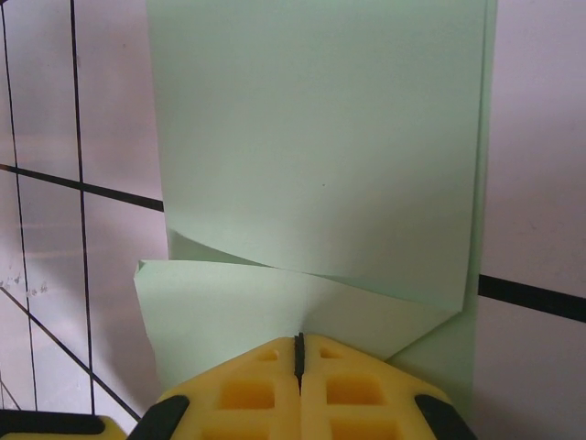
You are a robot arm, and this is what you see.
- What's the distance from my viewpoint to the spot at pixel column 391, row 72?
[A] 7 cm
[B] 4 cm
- [A]
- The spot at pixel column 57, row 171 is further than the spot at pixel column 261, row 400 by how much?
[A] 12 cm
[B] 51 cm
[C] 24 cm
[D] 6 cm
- [A]
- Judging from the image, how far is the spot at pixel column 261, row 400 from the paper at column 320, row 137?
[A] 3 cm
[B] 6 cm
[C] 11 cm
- [B]
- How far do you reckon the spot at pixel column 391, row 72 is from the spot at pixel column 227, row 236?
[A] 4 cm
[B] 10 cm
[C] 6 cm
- [C]
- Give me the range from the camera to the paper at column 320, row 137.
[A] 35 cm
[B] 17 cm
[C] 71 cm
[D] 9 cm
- [D]
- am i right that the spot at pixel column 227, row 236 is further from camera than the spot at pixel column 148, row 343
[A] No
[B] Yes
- [A]
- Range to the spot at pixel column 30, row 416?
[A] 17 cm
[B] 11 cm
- [B]
